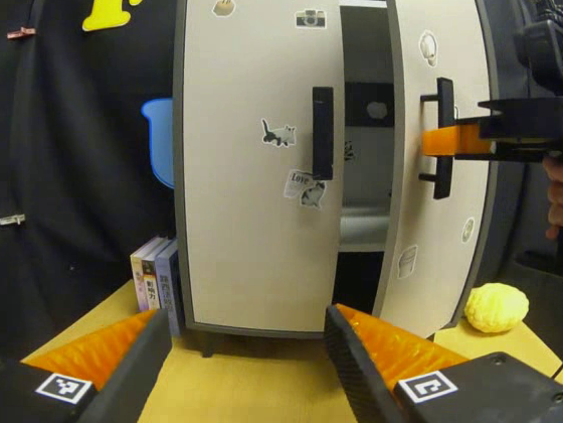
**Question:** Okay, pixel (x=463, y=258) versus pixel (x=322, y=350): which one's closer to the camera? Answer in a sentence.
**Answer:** For pixel (x=463, y=258) versus pixel (x=322, y=350), closer to the camera is pixel (x=463, y=258).

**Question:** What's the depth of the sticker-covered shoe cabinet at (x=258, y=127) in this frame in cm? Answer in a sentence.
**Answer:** Looking through the camera, the sticker-covered shoe cabinet at (x=258, y=127) is about 47 cm away.

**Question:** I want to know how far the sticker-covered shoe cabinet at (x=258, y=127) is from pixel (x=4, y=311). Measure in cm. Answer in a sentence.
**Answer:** The 3D distance between the sticker-covered shoe cabinet at (x=258, y=127) and pixel (x=4, y=311) comes to 112 cm.

